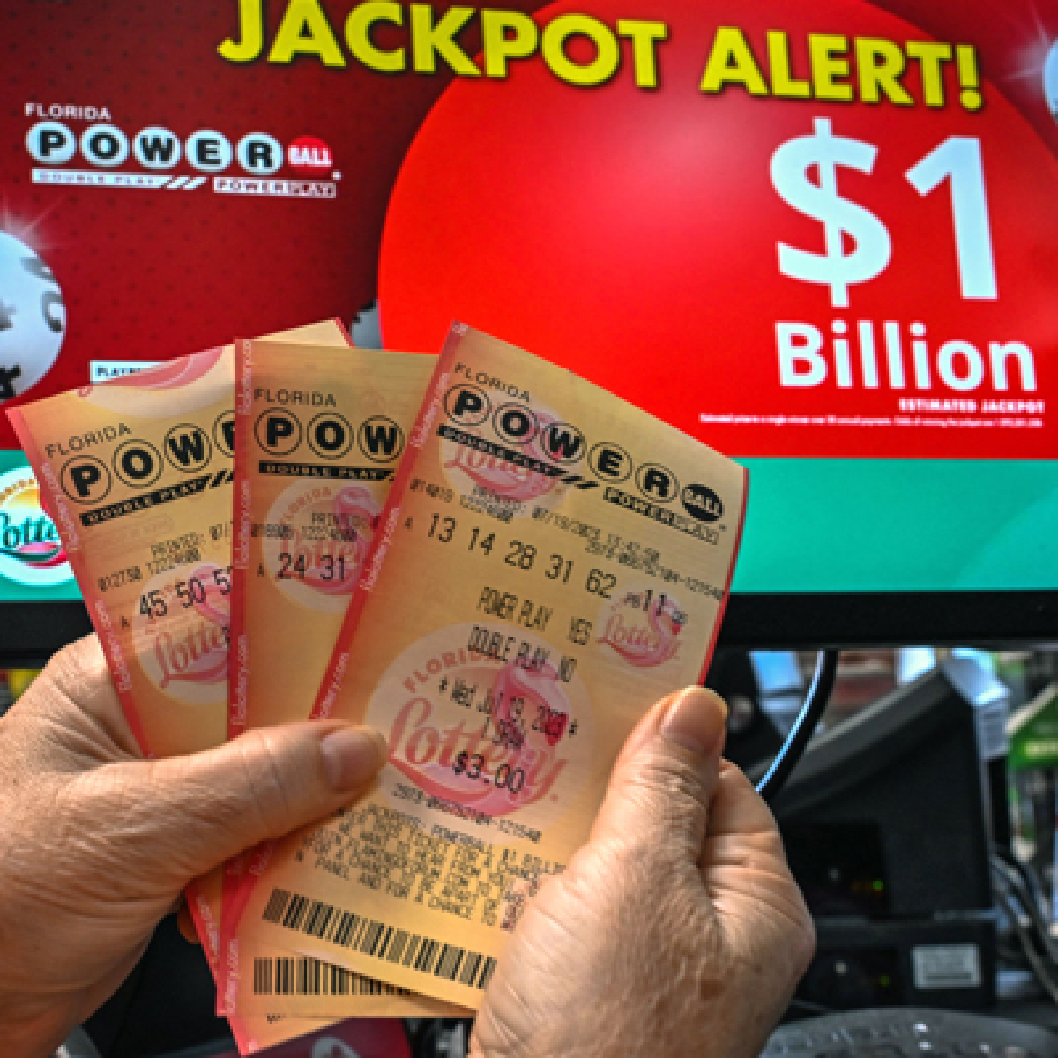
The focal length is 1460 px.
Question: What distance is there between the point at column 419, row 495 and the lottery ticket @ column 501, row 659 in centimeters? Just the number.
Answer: 4.3

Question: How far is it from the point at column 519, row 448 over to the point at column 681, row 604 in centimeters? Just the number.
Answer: 5.3

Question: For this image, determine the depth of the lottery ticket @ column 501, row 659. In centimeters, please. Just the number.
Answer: 34.5

